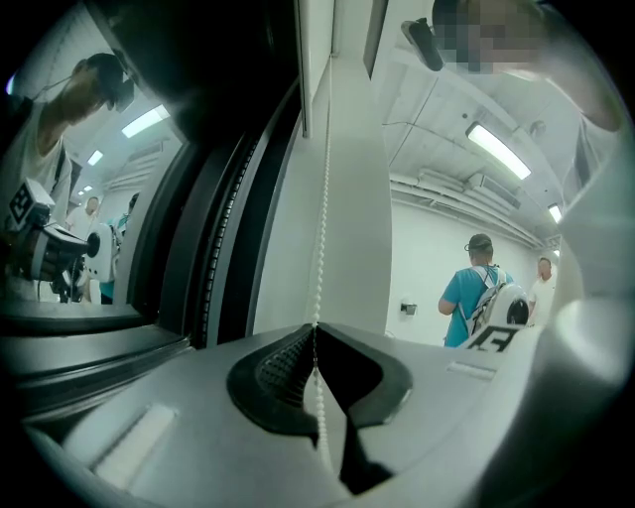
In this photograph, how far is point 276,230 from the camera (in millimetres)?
269

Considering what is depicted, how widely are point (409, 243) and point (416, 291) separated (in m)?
0.68

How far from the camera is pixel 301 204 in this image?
11.03 inches

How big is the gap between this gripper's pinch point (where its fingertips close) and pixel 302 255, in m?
0.16

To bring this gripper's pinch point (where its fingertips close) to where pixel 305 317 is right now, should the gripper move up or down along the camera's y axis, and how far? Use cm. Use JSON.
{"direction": "down", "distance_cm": 5.5}

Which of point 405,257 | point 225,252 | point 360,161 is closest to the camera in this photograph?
point 225,252

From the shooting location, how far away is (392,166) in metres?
1.82

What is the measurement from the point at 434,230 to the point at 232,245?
267.3 cm

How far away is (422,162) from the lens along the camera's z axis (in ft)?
5.21

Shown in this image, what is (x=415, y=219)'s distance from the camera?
2.01 meters

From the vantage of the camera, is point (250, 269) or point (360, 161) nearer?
point (250, 269)

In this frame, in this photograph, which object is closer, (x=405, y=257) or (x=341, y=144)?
(x=341, y=144)

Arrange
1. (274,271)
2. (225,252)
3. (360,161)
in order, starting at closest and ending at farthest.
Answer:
(225,252) → (274,271) → (360,161)

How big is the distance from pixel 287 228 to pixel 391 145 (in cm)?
203.2

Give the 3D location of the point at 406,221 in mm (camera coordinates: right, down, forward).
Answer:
(1349, -457, 2002)

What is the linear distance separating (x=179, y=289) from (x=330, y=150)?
1.305 feet

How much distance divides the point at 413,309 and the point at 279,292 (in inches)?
82.66

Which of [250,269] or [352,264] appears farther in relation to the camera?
[352,264]

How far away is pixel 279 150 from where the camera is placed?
26.6 cm

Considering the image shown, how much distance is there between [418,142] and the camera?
1332mm

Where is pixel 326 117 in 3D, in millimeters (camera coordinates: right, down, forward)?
(33, -387, 342)

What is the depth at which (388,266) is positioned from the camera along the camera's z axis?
0.25 m

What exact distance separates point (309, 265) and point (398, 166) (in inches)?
90.47

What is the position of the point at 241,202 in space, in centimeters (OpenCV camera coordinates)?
(-11.4, -7.7, 21.3)

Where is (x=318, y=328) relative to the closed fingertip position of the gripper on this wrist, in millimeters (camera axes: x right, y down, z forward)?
(-5, 1, -12)

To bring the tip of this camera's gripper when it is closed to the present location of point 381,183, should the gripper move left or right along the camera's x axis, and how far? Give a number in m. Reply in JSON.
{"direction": "right", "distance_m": 0.133}

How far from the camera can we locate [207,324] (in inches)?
6.47
